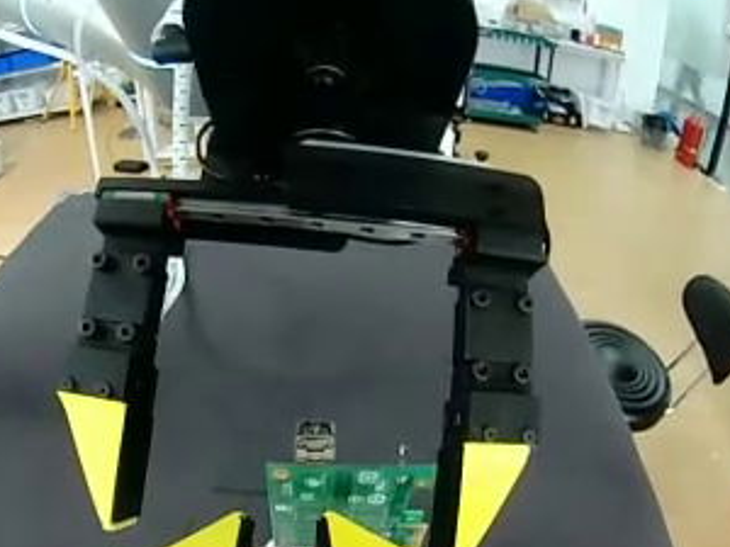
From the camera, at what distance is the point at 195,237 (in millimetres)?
164

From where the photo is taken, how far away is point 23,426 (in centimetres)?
33.9

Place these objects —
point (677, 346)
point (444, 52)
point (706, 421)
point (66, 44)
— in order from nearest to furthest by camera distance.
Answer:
1. point (444, 52)
2. point (66, 44)
3. point (706, 421)
4. point (677, 346)

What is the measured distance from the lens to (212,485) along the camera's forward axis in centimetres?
32.2

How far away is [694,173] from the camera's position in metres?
3.422

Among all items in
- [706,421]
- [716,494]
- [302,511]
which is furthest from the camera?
[706,421]

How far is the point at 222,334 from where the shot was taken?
45.7 centimetres

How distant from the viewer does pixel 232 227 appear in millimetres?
157

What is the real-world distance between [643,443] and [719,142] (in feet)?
11.164

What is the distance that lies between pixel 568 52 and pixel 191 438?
4516mm

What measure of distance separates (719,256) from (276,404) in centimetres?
282.1

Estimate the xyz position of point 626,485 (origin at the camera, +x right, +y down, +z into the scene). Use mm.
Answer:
(204, 152, 332)

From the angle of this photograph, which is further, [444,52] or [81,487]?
[81,487]

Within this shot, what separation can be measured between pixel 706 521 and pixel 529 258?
1.479m

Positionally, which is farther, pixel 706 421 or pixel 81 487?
pixel 706 421

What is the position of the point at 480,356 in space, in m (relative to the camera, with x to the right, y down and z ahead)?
(0.031, 0.021, 0.134)

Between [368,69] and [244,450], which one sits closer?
[368,69]

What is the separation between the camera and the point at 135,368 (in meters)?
0.129

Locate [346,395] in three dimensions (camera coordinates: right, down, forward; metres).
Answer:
(-0.014, 0.097, 0.406)

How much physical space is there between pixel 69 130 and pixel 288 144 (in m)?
4.118

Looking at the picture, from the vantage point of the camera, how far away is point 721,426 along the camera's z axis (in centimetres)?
137.5

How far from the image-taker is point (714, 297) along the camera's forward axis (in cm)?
91.9

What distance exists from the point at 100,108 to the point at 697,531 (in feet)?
14.580
